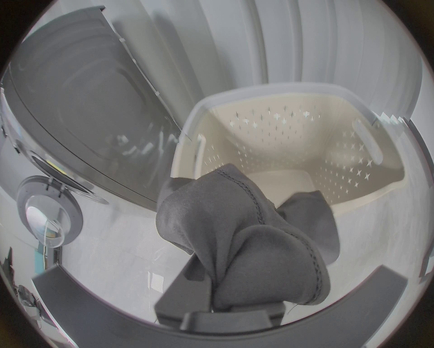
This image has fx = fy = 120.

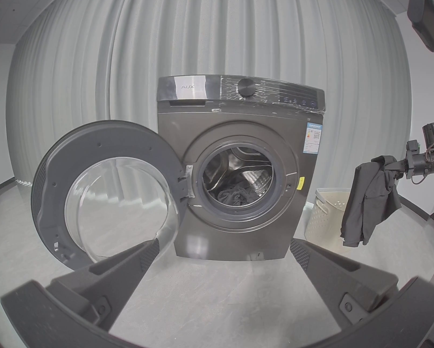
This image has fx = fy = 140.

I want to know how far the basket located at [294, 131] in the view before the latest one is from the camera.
29.0 centimetres
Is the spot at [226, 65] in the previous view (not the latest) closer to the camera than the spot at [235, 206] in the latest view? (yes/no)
yes
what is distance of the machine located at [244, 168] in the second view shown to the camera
79.8 centimetres
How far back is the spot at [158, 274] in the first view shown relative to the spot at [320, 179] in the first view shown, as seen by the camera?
6.7 centimetres
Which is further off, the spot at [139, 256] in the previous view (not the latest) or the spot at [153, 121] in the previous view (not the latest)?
the spot at [139, 256] in the previous view (not the latest)
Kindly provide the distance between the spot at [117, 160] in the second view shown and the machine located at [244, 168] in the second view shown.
64.3 centimetres
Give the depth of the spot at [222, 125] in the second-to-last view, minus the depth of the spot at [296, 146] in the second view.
-14.8 centimetres
